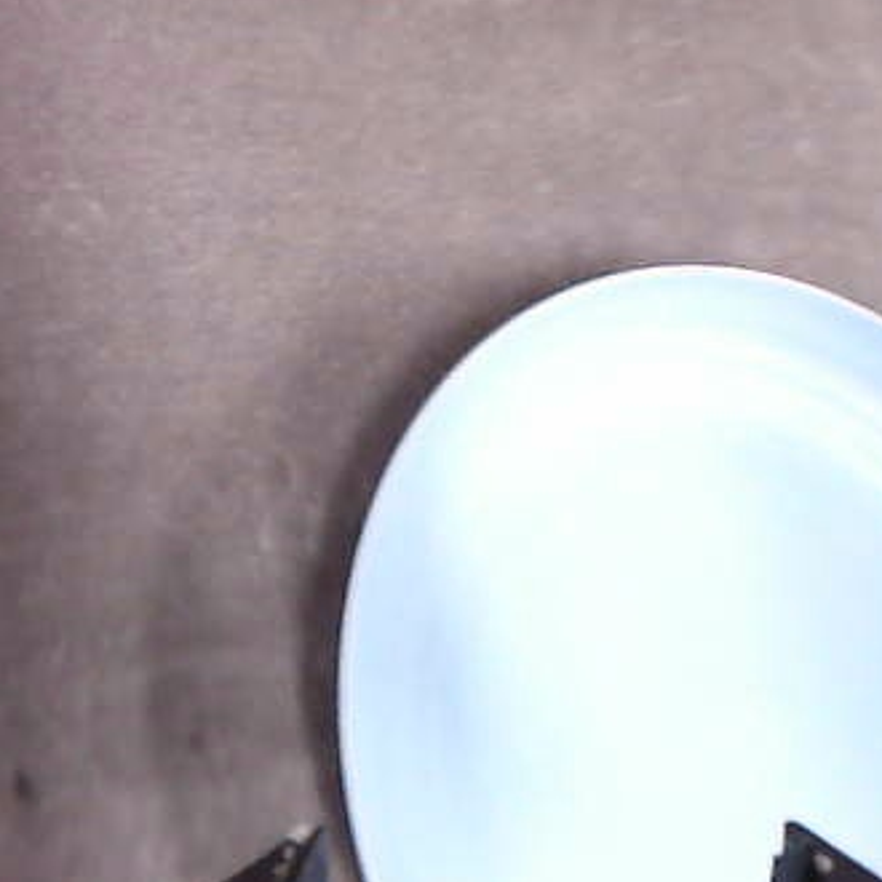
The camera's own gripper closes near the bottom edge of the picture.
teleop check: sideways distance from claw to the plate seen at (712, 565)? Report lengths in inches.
1.5 in to the right
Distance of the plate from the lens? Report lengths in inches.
11.1 in
